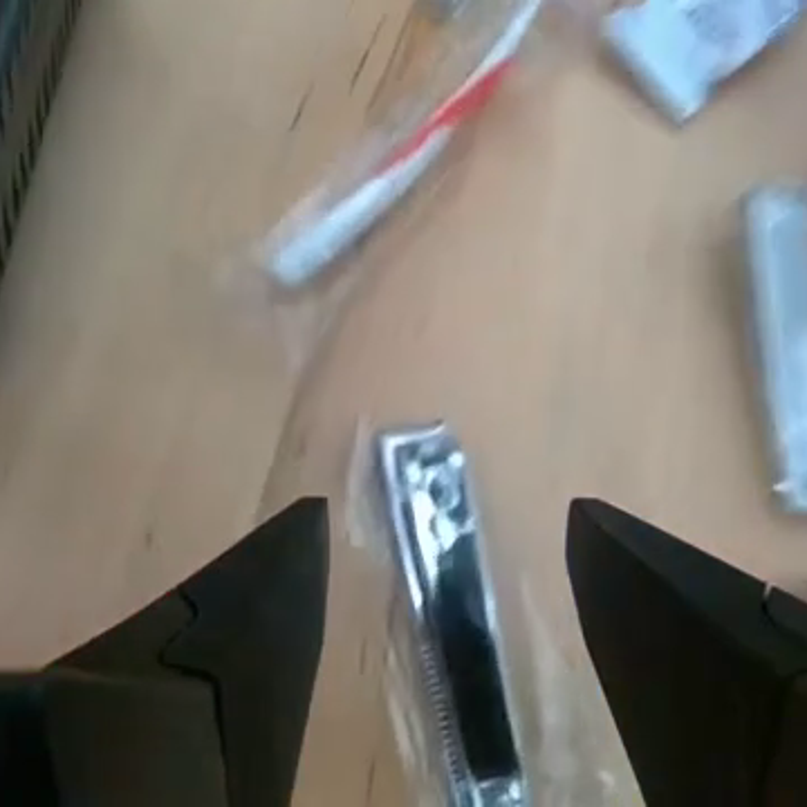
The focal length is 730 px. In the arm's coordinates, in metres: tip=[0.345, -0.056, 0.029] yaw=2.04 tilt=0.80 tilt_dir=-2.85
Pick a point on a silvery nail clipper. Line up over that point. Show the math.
Silvery nail clipper: pixel (442, 610)
Where the gripper would land: (405, 585)
Gap right in the picture ≈ 0.008 m
Gap up in the picture ≈ -0.005 m
Picture right, in the arm's axes = (cos(yaw), sin(yaw)) = (cos(2.04), sin(2.04)) = (-0.452, 0.892)
Picture up, in the arm's axes = (-sin(yaw), cos(yaw)) = (-0.892, -0.452)
Move = gap right × picture right + gap up × picture up = 0.008 × (-0.452, 0.892) + (-0.005) × (-0.892, -0.452) = (0.001, 0.009) m
Target = tip + move = (0.345, -0.056) + (0.001, 0.009) = (0.346, -0.047) m
Length of the move = √(0.001² + 0.009²) = 0.009 m
Lined up before the move (within 0.02 m)? 0.009 < 0.02, so yes
